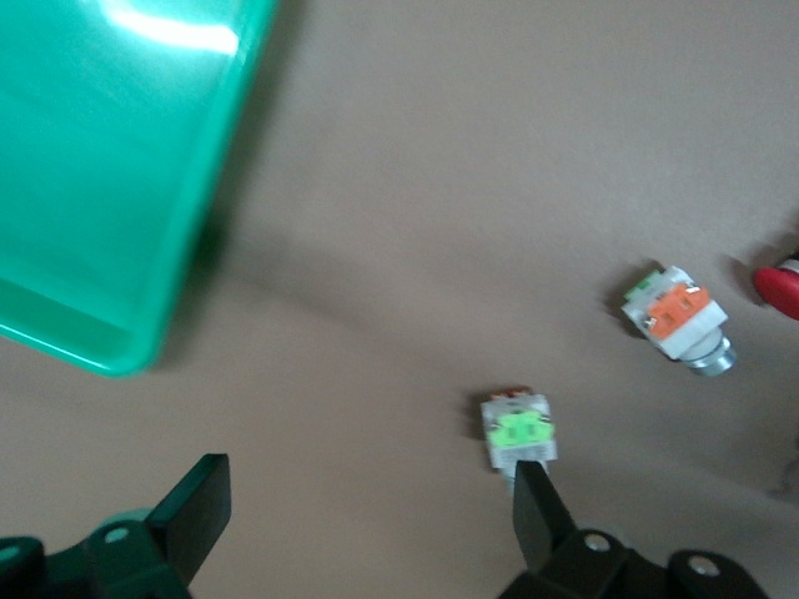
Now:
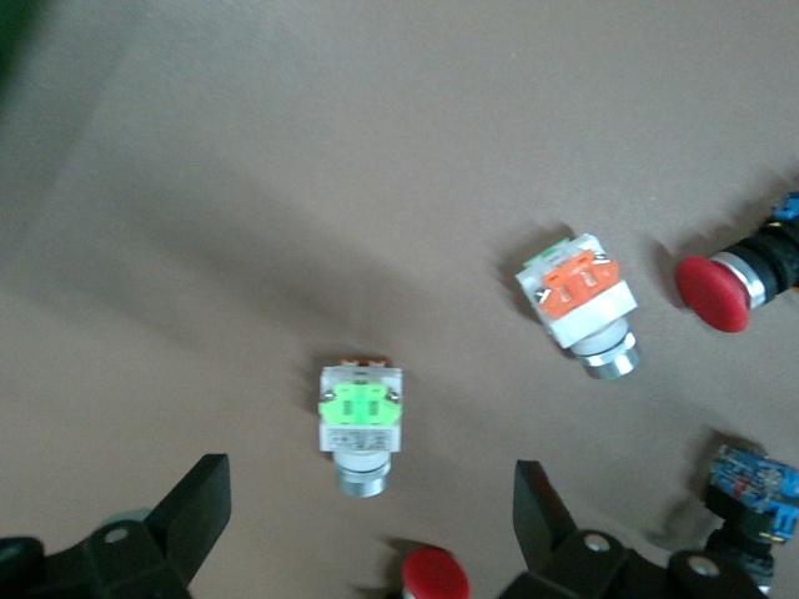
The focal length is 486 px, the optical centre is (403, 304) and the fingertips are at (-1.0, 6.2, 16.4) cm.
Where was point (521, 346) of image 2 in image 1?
[633, 359]
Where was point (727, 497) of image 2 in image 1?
out of view
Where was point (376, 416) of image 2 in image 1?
[533, 435]
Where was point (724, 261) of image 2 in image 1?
[793, 268]
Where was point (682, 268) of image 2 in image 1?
[758, 277]
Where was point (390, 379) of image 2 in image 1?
[538, 405]
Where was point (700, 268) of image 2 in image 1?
[776, 277]
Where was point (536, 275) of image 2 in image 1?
[640, 307]
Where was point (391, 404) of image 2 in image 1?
[544, 424]
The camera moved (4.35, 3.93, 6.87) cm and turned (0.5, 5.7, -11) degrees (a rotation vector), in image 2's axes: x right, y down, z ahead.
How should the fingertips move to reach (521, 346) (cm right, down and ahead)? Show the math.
Same point in image 1: (633, 359)
Lens distortion: small
With the camera's turn undone = (633, 359) rotated by (-0.5, -5.7, 11) degrees = (563, 398)
Parallax in y = 398 − 346 = 52 px
Pixels from centre = 398 − 304 = 94 px
Depth = (focal length × move down − pixels from centre × move ahead) ÷ parallax = (486 × 3.93 − 94 × 6.87) ÷ 52 = (1909.98 − 645.78) ÷ 52 = 1264.2 ÷ 52 = 24.3 cm
Right of the camera = (x − centre x) × depth ÷ focal length = (521 − 403) × 24.3 ÷ 486 = 5.9 cm
Down from the camera = (y − centre y) × depth ÷ focal length = (346 − 304) × 24.3 ÷ 486 = 2.1 cm
From the fingertips = (right, down, depth) − fingertips = (5.9, 2.1, 24.3) − (-1.0, 6.2, 16.4) = (6.9, -4.1, 7.9) cm
Between the fingers? no
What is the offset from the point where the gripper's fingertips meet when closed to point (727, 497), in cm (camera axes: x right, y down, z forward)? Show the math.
Same point in image 1: out of view, so can't triangulate
Depth ≈ 24.2 cm
Right of the camera ≈ 16.3 cm
Down from the camera ≈ 9.7 cm
From the fingertips = (right, down, depth) − fingertips = (16.3, 9.7, 24.2) − (-1.0, 6.2, 16.4) = (17.3, 3.5, 7.8) cm
Between the fingers? no
